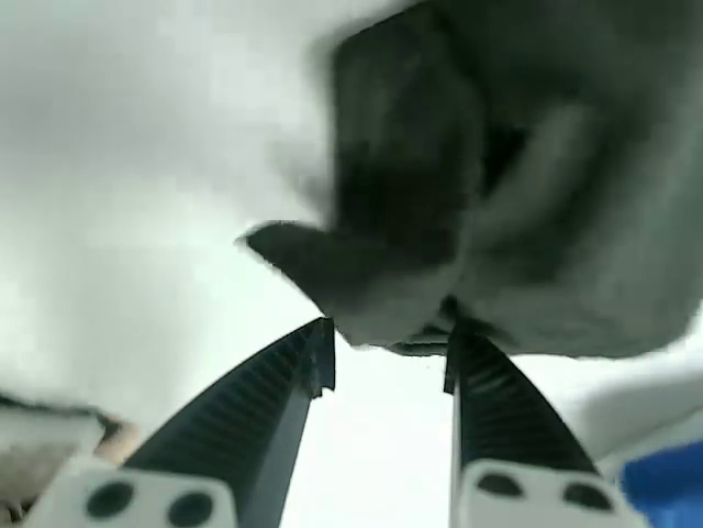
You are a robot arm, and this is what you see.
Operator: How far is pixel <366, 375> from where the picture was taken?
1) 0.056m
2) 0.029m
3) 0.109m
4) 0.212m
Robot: 4) 0.212m
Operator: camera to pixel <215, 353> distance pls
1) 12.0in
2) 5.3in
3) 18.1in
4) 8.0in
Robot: 4) 8.0in
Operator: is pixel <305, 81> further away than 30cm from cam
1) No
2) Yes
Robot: 1) No
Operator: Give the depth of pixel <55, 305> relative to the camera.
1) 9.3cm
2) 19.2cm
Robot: 2) 19.2cm
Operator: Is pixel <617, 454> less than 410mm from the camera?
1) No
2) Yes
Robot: 2) Yes
